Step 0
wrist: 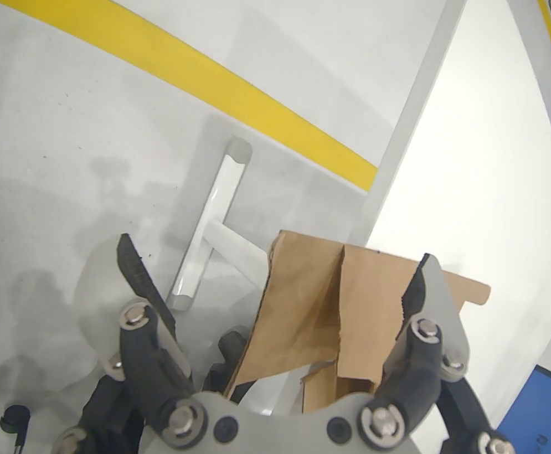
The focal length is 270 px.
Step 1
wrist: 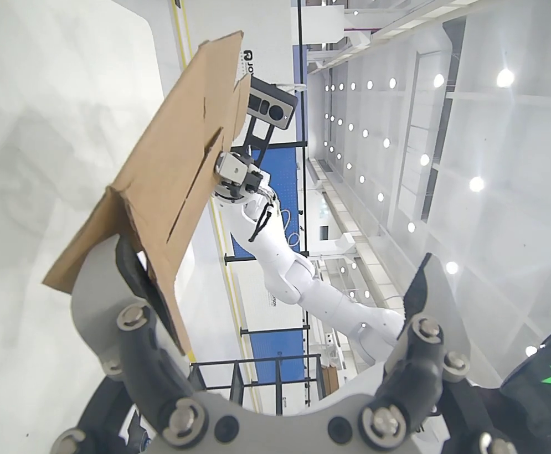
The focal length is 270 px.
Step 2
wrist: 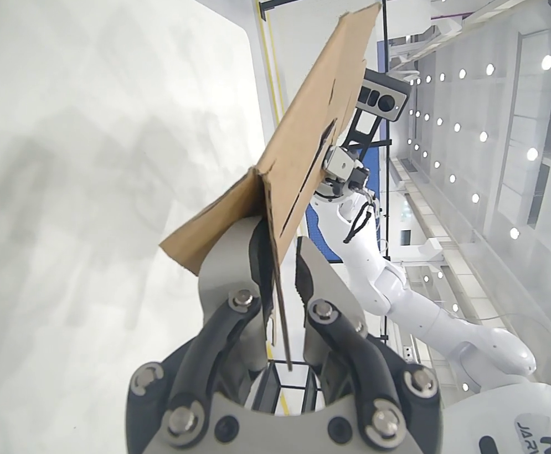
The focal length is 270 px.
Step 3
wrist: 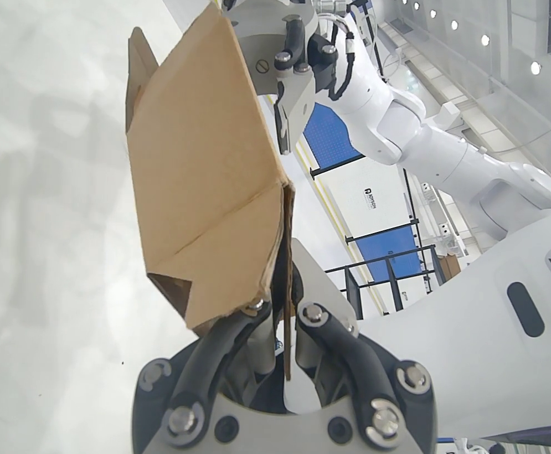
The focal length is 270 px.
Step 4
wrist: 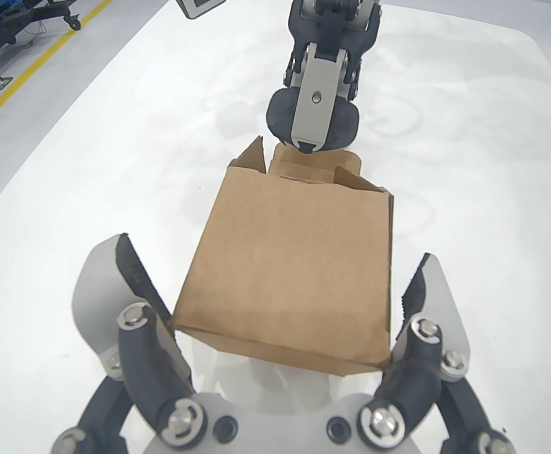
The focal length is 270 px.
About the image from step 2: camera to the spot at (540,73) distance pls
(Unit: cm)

337.9 centimetres

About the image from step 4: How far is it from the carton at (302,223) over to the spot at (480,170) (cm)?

22.9 centimetres

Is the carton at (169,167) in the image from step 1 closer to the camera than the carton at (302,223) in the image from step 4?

no

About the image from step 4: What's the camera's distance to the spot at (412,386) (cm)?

6.5 centimetres

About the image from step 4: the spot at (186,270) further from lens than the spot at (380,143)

no

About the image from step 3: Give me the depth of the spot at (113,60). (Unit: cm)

36.0 centimetres

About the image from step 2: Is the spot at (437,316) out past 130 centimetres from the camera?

no

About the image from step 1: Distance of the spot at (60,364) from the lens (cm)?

27.8 centimetres

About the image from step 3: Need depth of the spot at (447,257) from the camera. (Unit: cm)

180.5 centimetres

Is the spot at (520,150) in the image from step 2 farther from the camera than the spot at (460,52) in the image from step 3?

no

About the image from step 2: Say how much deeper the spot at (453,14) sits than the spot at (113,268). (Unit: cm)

375.6 centimetres

